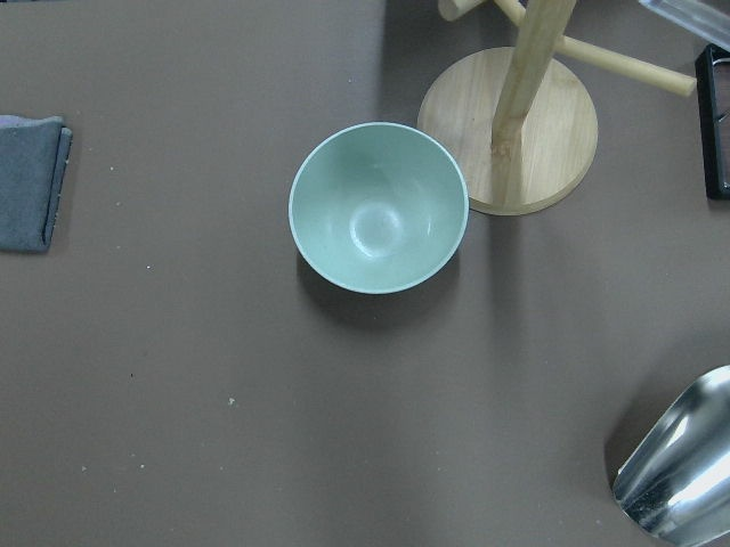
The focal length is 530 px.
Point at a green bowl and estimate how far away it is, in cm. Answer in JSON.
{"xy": [375, 205], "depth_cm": 44.4}
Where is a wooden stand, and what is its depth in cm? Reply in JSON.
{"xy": [536, 125], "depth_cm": 44.6}
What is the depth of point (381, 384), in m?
0.425
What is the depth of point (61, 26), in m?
0.521
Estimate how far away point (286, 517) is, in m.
0.411
